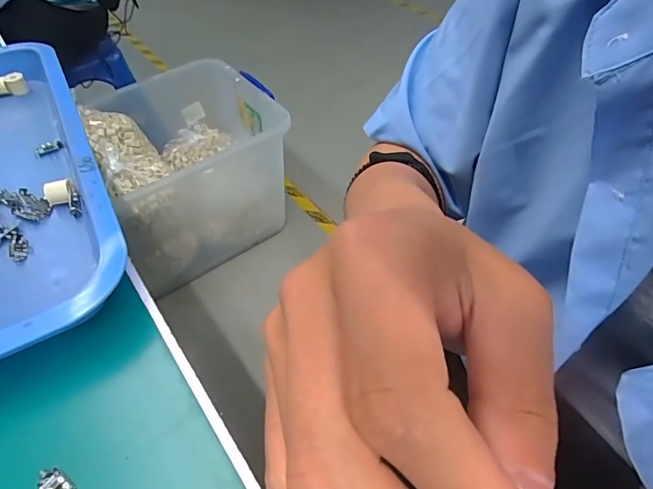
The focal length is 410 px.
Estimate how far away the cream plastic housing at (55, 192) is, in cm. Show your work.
Opposite edges: (43, 192), (70, 192)
Physical size: about 2.3 cm
Size in pixels = 70 - 43 = 27 px
Distance = focal length * physical size / size in pixels = 410 * 2.3 / 27 = 34.9 cm
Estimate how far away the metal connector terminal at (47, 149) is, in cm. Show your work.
Opposite edges: (35, 153), (62, 143)
Physical size: about 2.8 cm
Size in pixels = sqrt((62 - 35)^2 + (153 - 143)^2) = 29 px
Distance = focal length * physical size / size in pixels = 410 * 2.8 / 29 = 39.6 cm
